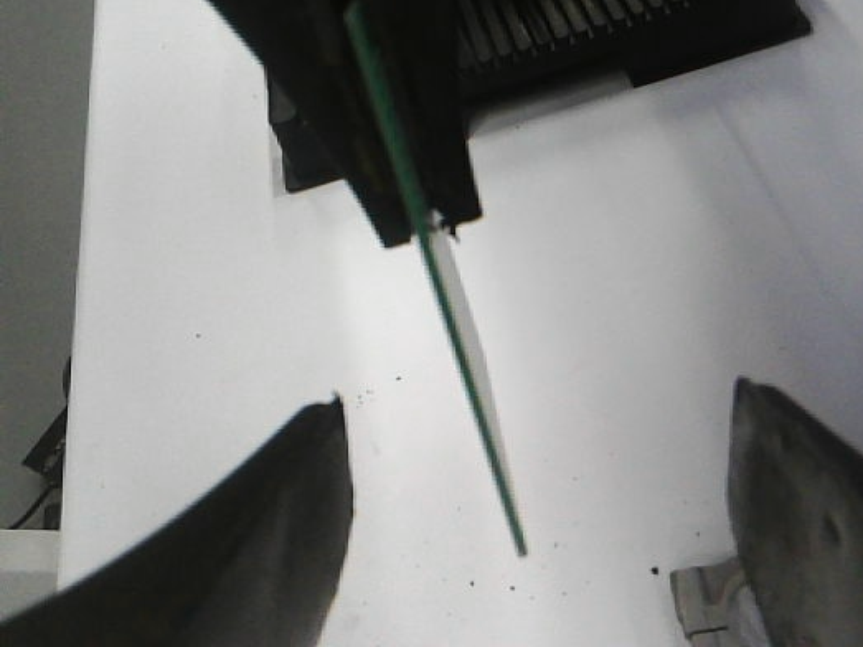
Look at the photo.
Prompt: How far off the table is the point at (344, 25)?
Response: 0.218 m.

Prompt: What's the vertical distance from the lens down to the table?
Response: 0.291 m.

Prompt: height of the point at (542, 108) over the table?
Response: 0.000 m.

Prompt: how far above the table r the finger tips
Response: 0.178 m.

